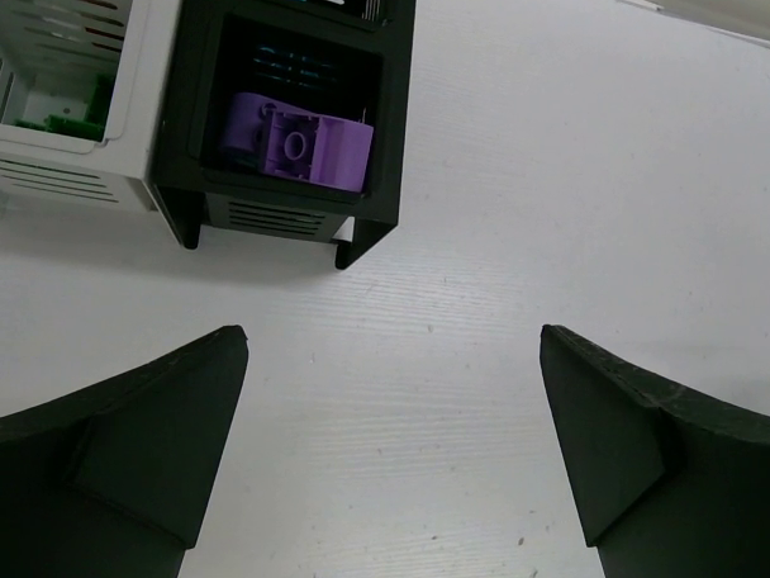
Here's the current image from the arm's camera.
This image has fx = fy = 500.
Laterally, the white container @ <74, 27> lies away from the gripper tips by 158 mm left.
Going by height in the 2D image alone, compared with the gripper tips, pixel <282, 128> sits higher.
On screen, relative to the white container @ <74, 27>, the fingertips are lower.
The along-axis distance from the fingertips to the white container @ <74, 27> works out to 167 mm.
